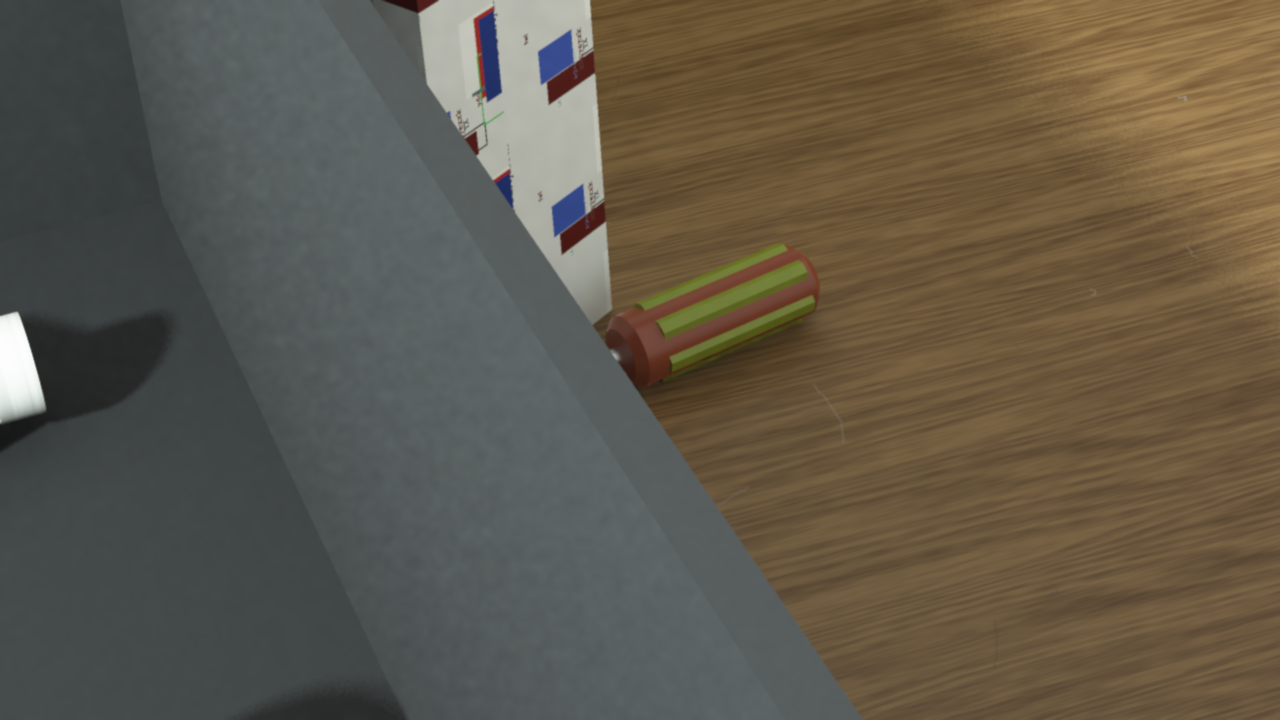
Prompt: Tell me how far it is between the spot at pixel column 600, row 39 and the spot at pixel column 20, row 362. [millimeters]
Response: The spot at pixel column 600, row 39 and the spot at pixel column 20, row 362 are 286 millimetres apart.

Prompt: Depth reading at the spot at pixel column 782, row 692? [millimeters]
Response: In camera coordinates, the spot at pixel column 782, row 692 has a depth of 308 millimetres.

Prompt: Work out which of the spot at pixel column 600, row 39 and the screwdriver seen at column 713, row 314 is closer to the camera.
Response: Of the spot at pixel column 600, row 39 and the screwdriver seen at column 713, row 314, the one in front from the camera's view is the screwdriver seen at column 713, row 314.

